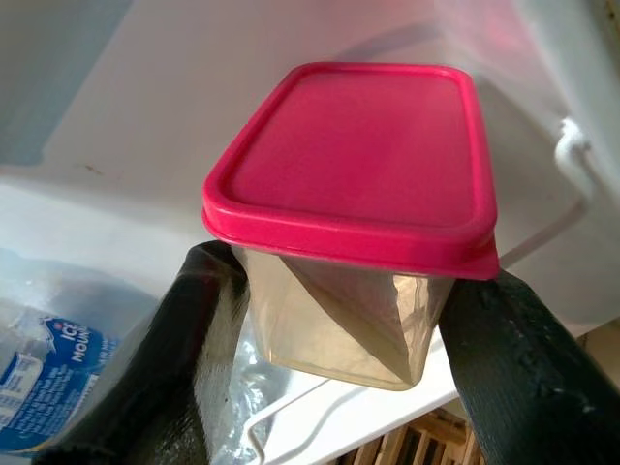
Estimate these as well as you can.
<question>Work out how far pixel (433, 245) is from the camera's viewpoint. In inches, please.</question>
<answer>roughly 2.5in</answer>
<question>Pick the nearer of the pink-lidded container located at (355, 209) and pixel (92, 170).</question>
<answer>the pink-lidded container located at (355, 209)</answer>
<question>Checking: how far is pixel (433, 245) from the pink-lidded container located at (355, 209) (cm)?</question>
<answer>roughly 1.5cm</answer>
